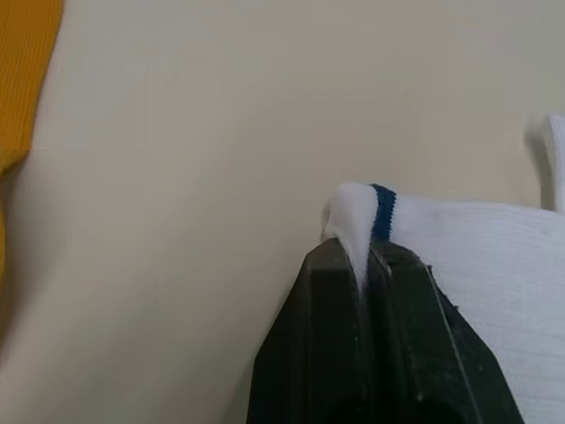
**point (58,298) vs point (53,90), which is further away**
It's point (53,90).

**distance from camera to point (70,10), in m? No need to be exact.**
0.16m from the camera.

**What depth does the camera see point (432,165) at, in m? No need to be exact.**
I'd estimate 0.12m.

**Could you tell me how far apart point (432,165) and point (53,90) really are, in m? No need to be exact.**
About 0.11m, straight-line.

